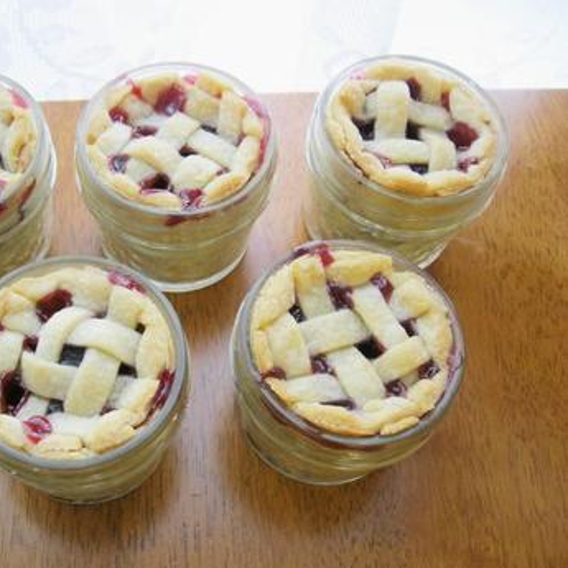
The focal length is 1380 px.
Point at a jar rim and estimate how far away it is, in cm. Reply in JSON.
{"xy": [79, 461], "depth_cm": 43.0}
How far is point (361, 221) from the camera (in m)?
0.51
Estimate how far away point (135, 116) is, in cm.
51.0
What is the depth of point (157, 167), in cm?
49.2
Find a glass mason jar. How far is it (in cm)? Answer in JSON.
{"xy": [94, 468], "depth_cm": 43.1}
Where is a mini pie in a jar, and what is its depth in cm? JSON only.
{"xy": [69, 363], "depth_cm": 45.9}
